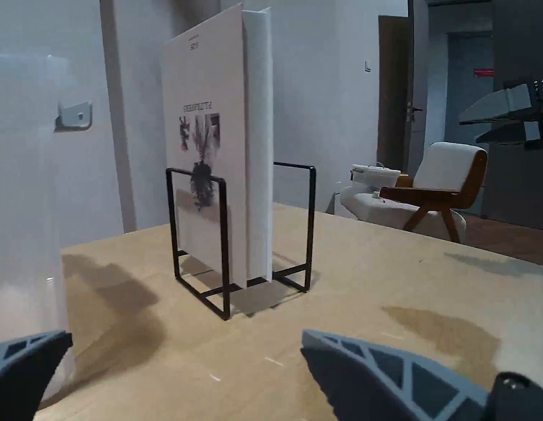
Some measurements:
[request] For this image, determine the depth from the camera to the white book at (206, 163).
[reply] 34cm
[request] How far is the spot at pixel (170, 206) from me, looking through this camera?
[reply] 40cm
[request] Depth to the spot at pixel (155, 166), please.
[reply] 173cm
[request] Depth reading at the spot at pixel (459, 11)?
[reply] 501cm
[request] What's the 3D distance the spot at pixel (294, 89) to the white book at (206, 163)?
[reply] 193cm
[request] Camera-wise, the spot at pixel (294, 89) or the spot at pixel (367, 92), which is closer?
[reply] the spot at pixel (294, 89)
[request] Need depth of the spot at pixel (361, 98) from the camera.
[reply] 317cm
